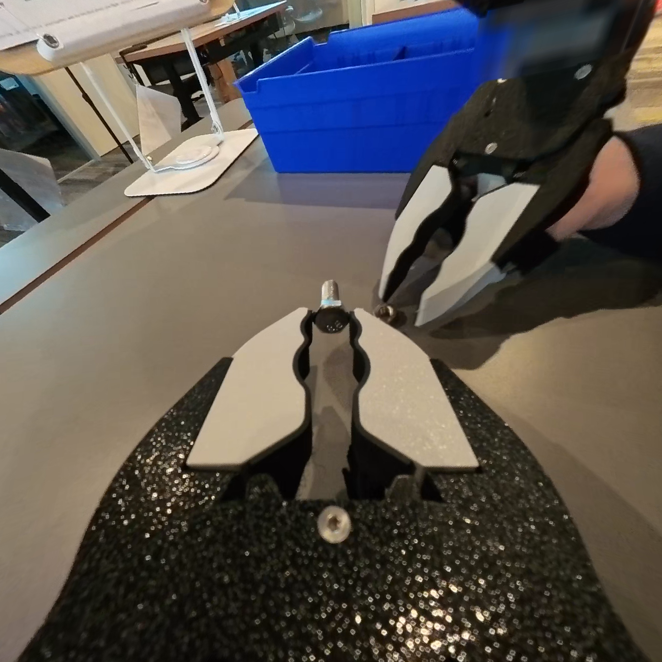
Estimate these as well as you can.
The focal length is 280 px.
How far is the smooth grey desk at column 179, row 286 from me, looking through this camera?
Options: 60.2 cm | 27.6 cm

27.6 cm

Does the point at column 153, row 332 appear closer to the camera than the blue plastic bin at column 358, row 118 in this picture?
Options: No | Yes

Yes

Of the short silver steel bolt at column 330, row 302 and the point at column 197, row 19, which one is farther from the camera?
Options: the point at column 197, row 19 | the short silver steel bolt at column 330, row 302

the point at column 197, row 19

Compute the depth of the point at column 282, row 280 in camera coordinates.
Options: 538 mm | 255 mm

255 mm

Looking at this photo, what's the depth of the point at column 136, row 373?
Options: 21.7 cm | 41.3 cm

21.7 cm

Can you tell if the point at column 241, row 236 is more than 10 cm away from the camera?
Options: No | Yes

Yes

